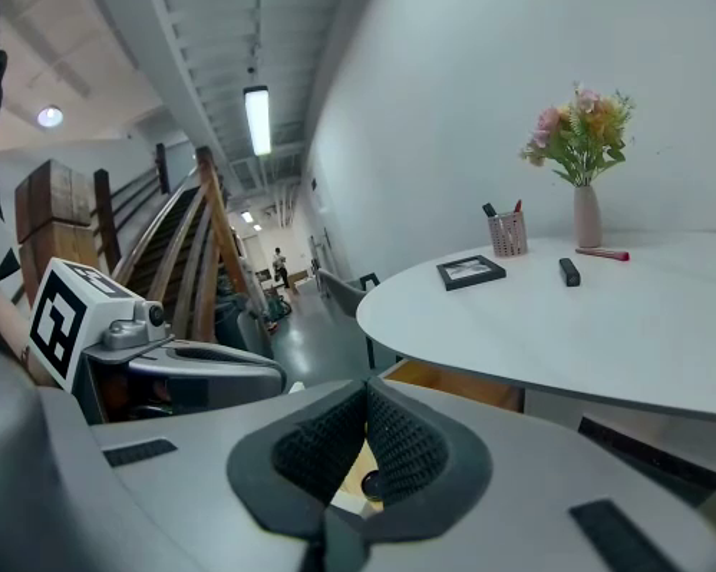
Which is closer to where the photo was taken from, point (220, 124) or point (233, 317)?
point (233, 317)

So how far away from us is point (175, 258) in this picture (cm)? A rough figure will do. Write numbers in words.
ninety-seven centimetres

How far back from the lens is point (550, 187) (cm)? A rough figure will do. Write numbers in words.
forty-seven centimetres

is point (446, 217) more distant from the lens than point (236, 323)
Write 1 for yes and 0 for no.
0

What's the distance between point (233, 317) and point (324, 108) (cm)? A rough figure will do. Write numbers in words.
two hundred fifteen centimetres

